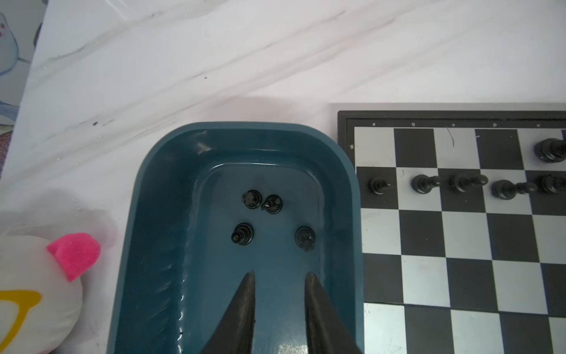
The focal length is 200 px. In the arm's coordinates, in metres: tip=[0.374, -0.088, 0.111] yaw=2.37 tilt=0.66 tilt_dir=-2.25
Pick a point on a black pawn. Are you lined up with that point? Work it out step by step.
Black pawn: at (423, 183)
Where the gripper would land if it went straight down: (286, 250)
Error right in the picture ≈ 0.119 m
Error up in the picture ≈ 0.054 m
Picture right, in the arm's axes = (cos(yaw), sin(yaw)) = (cos(2.37), sin(2.37)) = (-0.717, 0.697)
Picture up, in the arm's axes = (-sin(yaw), cos(yaw)) = (-0.697, -0.717)
Move = error right × picture right + error up × picture up = 0.119 × (-0.717, 0.697) + 0.054 × (-0.697, -0.717) = (-0.123, 0.044) m
Goal = tip + move = (0.374, -0.088) + (-0.123, 0.044) = (0.251, -0.044) m
Distance to move = √((-0.123)² + 0.044²) = 0.131 m
Lined up (within 0.02 m)? 0.131 ≥ 0.02, so no
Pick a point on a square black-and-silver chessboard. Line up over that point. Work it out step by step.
Square black-and-silver chessboard: at (464, 256)
Where the gripper would land if it went straight down: (286, 250)
Error right in the picture ≈ 0.148 m
Error up in the picture ≈ -0.002 m
Picture right, in the arm's axes = (cos(yaw), sin(yaw)) = (cos(2.37), sin(2.37)) = (-0.717, 0.697)
Picture up, in the arm's axes = (-sin(yaw), cos(yaw)) = (-0.697, -0.717)
Move = error right × picture right + error up × picture up = 0.148 × (-0.717, 0.697) + (-0.002) × (-0.697, -0.717) = (-0.105, 0.105) m
Goal = tip + move = (0.374, -0.088) + (-0.105, 0.105) = (0.269, 0.017) m
Distance to move = √((-0.105)² + 0.105²) = 0.148 m
Lined up before the move (within 0.02 m)? 0.148 ≥ 0.02, so no
